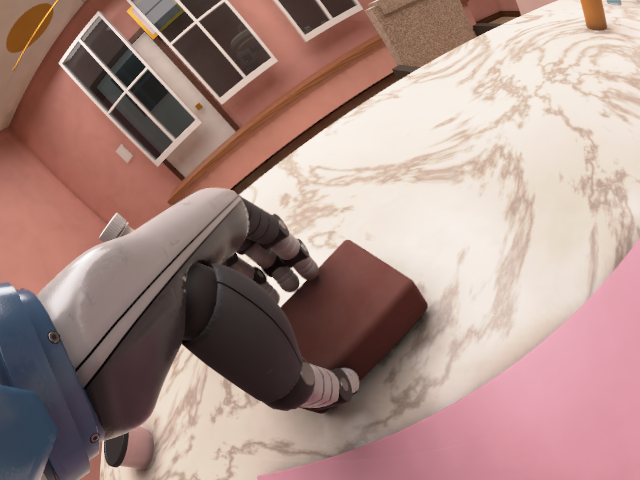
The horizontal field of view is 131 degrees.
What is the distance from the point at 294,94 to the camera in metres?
2.450

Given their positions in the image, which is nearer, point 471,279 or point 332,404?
point 332,404

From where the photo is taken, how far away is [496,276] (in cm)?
21.2

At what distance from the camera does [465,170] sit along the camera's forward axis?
30.8 centimetres

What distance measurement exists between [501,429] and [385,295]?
134mm

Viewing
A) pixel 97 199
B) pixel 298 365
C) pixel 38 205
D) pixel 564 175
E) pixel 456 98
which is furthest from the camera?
pixel 97 199

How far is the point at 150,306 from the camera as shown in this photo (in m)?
0.073

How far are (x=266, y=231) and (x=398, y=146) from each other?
308mm

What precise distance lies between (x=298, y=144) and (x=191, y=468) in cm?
305.0

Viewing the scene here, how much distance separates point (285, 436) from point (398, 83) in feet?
2.349

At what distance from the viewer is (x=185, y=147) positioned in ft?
9.415

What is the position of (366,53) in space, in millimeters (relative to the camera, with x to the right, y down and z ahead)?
(467, -1875, 2368)

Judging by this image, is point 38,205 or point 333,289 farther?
point 38,205

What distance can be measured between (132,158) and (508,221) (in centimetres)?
364.2

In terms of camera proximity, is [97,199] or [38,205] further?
[97,199]

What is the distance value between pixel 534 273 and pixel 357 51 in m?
2.825

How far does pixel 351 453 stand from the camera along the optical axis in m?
0.170

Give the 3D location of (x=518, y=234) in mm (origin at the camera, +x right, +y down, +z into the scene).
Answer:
(188, -5, 220)

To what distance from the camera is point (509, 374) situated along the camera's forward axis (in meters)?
0.145

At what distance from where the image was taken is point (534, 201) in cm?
22.6

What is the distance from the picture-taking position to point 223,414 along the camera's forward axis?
28.3 centimetres

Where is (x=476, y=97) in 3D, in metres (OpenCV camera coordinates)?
(0.267, -0.243, 0.385)

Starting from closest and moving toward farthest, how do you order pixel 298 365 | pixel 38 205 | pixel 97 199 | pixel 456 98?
pixel 298 365, pixel 456 98, pixel 38 205, pixel 97 199
